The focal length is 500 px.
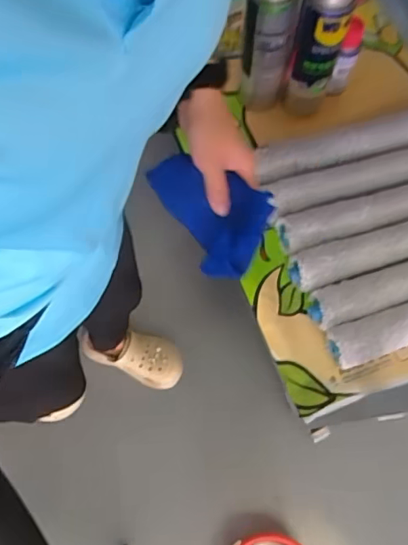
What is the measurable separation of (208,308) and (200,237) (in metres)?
0.90

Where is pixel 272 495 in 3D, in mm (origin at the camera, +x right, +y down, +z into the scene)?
(160, 526, 1162)

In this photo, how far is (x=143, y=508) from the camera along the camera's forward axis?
3.986 ft

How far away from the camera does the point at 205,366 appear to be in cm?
134.4

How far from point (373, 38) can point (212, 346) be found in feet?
2.74

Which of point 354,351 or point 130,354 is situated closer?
point 354,351

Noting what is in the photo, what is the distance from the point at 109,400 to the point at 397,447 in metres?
0.73

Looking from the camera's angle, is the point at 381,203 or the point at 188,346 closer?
the point at 381,203

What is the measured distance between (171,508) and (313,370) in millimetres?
758

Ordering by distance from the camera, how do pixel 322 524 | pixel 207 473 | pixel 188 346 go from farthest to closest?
pixel 188 346 → pixel 207 473 → pixel 322 524

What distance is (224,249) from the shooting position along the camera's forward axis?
498 mm

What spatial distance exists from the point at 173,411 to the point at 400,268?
83.9 cm

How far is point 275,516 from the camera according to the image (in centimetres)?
113.4

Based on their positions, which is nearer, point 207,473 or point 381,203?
point 381,203

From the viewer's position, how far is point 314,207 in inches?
26.65

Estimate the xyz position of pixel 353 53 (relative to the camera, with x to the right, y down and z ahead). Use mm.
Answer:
(213, -312, 710)

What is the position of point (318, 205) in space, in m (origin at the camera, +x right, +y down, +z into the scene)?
(0.157, -0.091, 0.678)

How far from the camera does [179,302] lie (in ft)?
4.54

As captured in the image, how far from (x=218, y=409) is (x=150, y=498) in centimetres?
27.3

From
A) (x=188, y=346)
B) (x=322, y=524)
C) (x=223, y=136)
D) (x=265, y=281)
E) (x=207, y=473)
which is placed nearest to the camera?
(x=223, y=136)

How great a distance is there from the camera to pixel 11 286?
337 millimetres

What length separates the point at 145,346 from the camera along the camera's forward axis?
3.667 feet

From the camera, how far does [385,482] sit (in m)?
1.02
